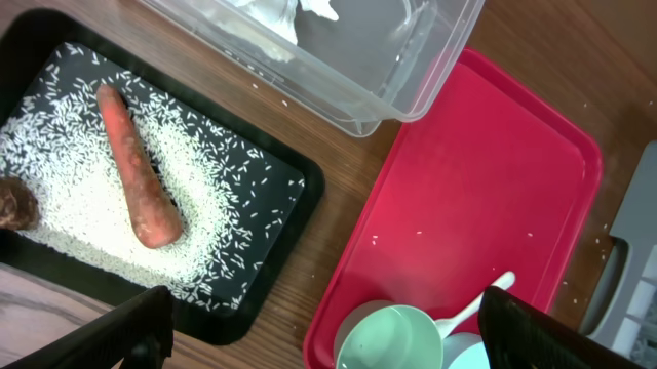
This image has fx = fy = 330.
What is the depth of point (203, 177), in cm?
31.7
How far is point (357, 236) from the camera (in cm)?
36.3
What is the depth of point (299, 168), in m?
0.342
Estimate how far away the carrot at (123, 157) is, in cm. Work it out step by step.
True size ≈ 12.7 cm
Edge pixels: (99, 109), (166, 244)
Size in pixels = √((166 − 99)² + (244 − 109)²) = 151 px
Distance from the camera = focal length × true size ÷ size in pixels = 330 × 12.7 ÷ 151 = 27.8 cm
